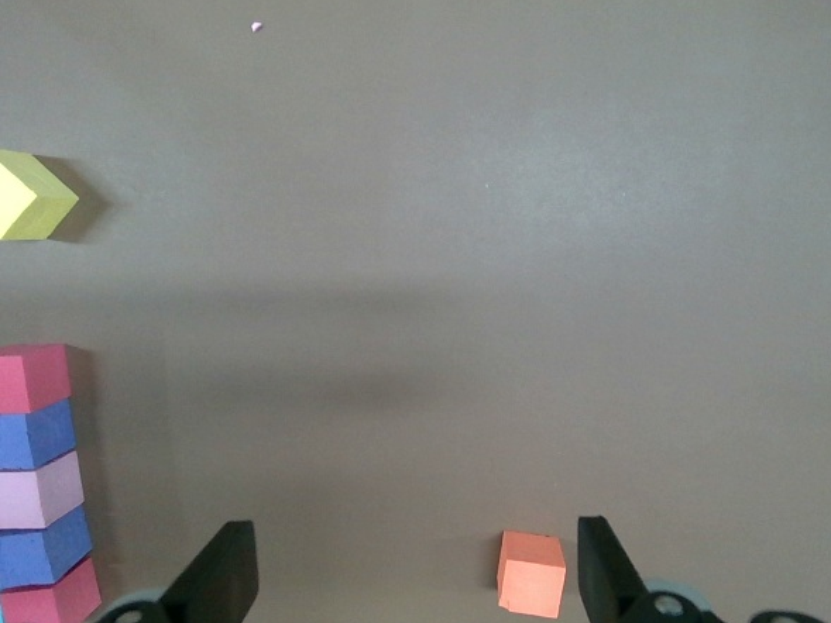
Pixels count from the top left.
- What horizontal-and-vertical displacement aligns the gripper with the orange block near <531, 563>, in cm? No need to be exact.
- 9 cm right; 23 cm down.
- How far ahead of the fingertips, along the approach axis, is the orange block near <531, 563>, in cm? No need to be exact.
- Roughly 37 cm.
